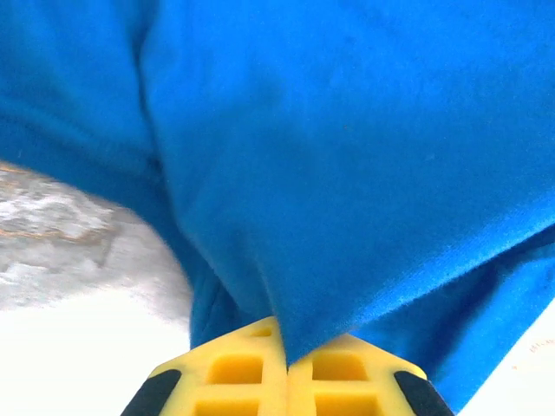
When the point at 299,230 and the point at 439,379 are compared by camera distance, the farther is the point at 439,379.
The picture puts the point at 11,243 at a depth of 124 millimeters.
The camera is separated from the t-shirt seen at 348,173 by 135 millimeters.
